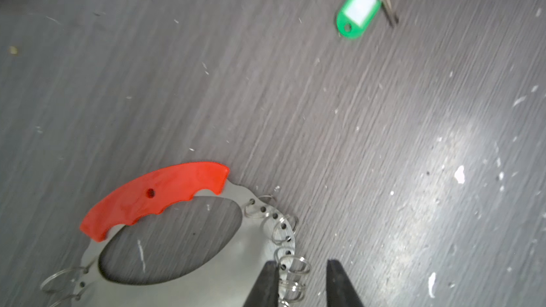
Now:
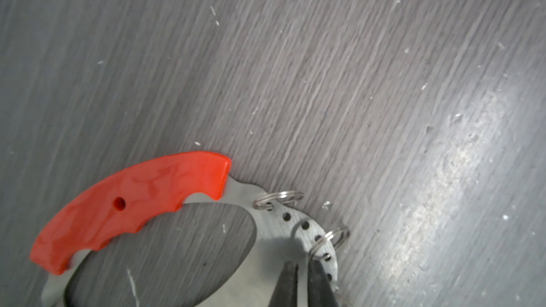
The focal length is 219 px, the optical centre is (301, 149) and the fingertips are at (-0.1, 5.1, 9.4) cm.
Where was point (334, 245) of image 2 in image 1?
[292, 230]
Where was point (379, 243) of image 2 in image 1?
[319, 227]
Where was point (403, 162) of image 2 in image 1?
[326, 158]
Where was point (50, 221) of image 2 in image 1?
[98, 203]
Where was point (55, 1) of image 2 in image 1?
[101, 58]
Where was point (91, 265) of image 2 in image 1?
[119, 236]
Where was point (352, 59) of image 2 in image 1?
[292, 95]
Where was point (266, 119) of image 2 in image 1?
[237, 133]
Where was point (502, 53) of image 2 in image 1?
[381, 91]
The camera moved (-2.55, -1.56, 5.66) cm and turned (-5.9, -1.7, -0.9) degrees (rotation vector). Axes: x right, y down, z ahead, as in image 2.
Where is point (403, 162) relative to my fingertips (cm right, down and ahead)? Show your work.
Match in image 1: (326, 158)
Lens distortion: small
Corrected for the turn = (326, 158) rotated by (5.9, 1.7, 0.9) degrees = (333, 136)
Disparity in x = 333 - 403 = -70 px
Pixels from centre = 333 - 301 = 32 px
Depth = (focal length * move right - pixels from centre * move ahead) / disparity = (219 * (-2.55) - 32 * 5.66) / (-70) = (-558.45 - 181.12) / (-70) = -739.57 / (-70) = 10.6 cm
Right of the camera = (x - centre x) * depth / focal length = (403 - 301) * 10.6 / 219 = 4.9 cm
Down from the camera = (y - centre y) * depth / focal length = (162 - 149) * 10.6 / 219 = 0.6 cm
From the fingertips = (right, down, depth) - fingertips = (4.9, 0.6, 10.6) - (-0.1, 5.1, 9.4) = (5.0, -4.5, 1.2) cm
Between the fingers? no
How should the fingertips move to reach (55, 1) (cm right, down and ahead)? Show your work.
Match in image 1: (101, 58)
Lens distortion: small
Corrected for the turn = (101, 58) rotated by (5.9, 1.7, 0.9) degrees = (105, 30)
Disparity in x = 105 - 55 = 50 px
Pixels from centre = 105 - 301 = -196 px
Depth = (focal length * move right - pixels from centre * move ahead) / disparity = (219 * (-2.55) - (-196) * 5.66) / 50 = (-558.45 - (-1109.36)) / 50 = 550.91 / 50 = 11.0 cm
Right of the camera: about -12.4 cm
Down from the camera: about -7.0 cm
From the fingertips = (right, down, depth) - fingertips = (-12.4, -7.0, 11.0) - (-0.1, 5.1, 9.4) = (-12.3, -12.1, 1.6) cm
Between the fingers? no
